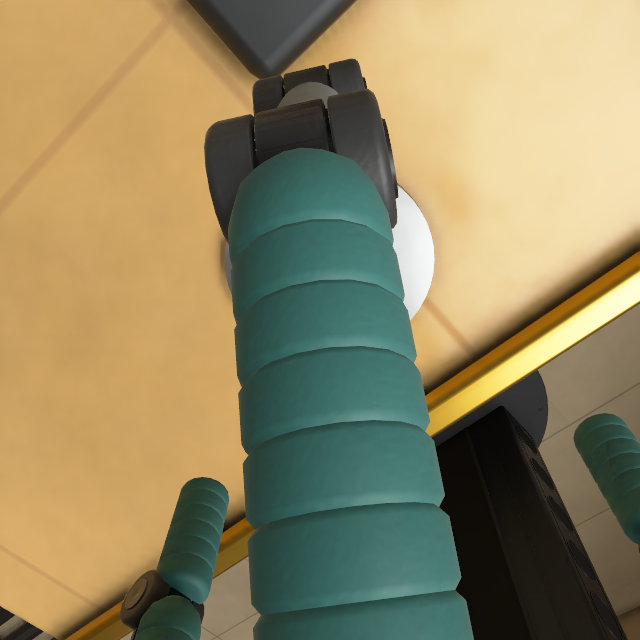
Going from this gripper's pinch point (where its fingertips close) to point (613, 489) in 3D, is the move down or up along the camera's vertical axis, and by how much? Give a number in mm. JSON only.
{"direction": "down", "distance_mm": 31}

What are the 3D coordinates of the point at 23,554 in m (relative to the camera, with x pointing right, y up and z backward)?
(-0.173, -0.137, -0.354)

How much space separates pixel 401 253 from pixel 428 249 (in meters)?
0.01

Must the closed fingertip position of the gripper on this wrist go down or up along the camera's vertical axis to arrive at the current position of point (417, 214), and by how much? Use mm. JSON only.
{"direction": "up", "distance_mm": 57}

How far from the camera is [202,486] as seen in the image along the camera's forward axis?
19.0 cm

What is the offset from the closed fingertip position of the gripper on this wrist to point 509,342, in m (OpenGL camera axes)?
(0.070, 0.004, -0.101)

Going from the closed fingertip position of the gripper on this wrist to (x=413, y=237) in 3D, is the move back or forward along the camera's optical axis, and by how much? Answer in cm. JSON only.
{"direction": "forward", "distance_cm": 8.0}

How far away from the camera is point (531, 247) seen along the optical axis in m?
0.26

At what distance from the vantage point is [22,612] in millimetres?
379

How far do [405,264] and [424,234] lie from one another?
1.5 cm

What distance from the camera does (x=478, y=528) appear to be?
0.94 meters

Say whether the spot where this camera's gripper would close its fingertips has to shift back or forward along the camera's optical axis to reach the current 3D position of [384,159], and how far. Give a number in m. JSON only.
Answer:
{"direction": "back", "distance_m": 0.117}

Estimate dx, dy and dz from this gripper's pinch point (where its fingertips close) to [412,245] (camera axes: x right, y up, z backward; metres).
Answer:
(0.023, 0.045, -0.082)

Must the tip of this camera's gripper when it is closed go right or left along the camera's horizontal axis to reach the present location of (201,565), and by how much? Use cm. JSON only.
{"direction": "left", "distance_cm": 4.9}

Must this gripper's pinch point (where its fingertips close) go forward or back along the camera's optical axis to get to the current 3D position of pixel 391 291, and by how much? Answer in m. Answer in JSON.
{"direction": "back", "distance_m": 0.122}

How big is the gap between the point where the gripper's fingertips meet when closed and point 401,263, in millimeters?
96

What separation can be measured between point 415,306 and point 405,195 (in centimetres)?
5.1

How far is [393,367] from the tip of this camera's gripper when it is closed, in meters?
0.13

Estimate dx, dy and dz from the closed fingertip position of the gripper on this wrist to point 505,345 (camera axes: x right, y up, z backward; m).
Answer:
(0.068, 0.002, -0.101)

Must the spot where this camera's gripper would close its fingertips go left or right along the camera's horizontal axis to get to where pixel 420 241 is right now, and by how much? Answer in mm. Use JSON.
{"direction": "right", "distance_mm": 26}
